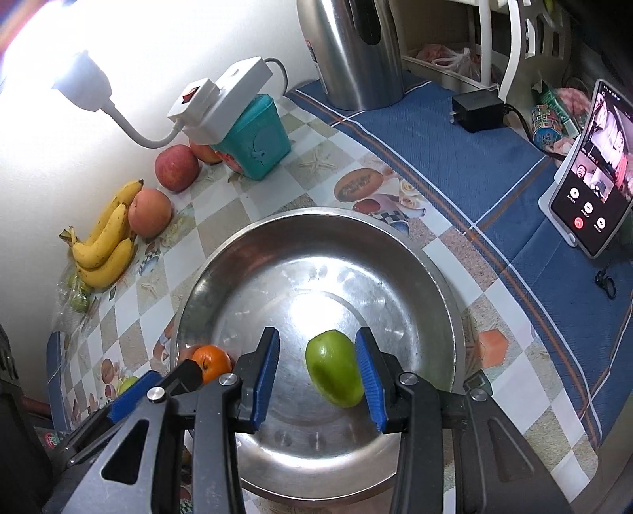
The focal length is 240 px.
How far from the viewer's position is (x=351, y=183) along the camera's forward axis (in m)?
0.236

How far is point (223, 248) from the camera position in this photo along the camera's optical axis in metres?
0.211

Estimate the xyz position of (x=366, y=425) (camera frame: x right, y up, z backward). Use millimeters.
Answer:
(38, -114, -152)

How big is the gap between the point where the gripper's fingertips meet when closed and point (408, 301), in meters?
0.082

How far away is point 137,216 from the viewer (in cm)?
26.8

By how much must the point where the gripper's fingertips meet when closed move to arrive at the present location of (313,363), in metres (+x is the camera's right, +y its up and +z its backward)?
(-0.002, -0.023, -0.020)

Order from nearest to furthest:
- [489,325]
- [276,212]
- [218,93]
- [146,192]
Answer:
[489,325], [218,93], [276,212], [146,192]

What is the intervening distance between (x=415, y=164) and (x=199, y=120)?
220 mm

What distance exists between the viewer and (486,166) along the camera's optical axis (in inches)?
7.81

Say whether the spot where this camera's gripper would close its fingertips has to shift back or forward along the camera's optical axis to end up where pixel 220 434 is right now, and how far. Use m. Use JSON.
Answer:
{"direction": "back", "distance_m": 0.077}

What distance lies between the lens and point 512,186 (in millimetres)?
181

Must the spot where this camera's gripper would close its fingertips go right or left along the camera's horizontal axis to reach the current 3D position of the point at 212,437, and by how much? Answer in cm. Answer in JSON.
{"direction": "left", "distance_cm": 2.9}

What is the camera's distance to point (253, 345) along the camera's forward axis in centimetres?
20.3

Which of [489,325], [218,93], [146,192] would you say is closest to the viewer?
[489,325]

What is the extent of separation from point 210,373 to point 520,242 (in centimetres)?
29.7

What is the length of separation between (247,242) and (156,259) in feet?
0.585

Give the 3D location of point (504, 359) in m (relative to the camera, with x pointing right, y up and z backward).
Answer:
(0.145, -0.067, -0.135)

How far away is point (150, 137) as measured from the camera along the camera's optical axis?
0.987 ft

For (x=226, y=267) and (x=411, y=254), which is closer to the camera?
(x=411, y=254)

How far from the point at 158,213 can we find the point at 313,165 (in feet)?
0.734

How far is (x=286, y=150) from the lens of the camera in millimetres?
280

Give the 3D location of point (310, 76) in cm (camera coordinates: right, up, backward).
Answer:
(-0.8, 37.8, -35.9)

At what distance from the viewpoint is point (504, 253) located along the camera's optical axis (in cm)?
16.5

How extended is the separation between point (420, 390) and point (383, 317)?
112 millimetres

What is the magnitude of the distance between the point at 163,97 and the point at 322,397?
47.3 centimetres

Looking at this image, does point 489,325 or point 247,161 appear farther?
point 247,161

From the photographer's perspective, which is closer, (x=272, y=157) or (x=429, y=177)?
(x=429, y=177)
